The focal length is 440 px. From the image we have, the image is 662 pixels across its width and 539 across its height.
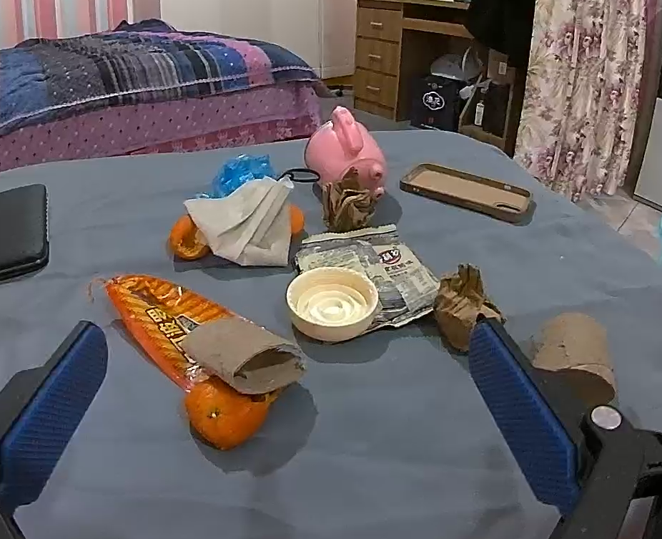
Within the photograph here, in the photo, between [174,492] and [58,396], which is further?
[174,492]

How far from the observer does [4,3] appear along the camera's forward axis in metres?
1.851

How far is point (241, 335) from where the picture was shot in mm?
240

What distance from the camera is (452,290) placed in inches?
11.31

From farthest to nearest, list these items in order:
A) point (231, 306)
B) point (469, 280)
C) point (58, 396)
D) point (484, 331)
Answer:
point (231, 306), point (469, 280), point (484, 331), point (58, 396)

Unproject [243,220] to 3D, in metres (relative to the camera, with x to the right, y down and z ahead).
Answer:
(-0.071, -0.040, 0.352)

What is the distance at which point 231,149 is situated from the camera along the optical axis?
0.548 m

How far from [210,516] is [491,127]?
2.272 metres

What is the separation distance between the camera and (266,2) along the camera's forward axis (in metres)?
2.493

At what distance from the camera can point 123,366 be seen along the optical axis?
0.256 meters

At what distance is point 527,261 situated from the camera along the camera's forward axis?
0.379m

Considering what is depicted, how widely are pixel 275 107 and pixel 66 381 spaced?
1369 mm

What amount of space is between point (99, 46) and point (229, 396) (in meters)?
1.691

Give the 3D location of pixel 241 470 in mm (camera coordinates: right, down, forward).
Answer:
(-43, 106, 210)

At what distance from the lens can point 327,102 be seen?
9.100 ft

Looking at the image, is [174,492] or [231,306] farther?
[231,306]

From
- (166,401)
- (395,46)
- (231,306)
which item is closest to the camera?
(166,401)

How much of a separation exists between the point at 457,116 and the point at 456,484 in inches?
91.12

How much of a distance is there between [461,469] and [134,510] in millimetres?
168

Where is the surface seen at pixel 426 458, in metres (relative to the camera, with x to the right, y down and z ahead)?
(0.053, 0.104, 0.222)

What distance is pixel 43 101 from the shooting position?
90.8cm

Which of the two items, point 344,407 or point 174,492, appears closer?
point 174,492

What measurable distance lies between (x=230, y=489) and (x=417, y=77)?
256.5 centimetres
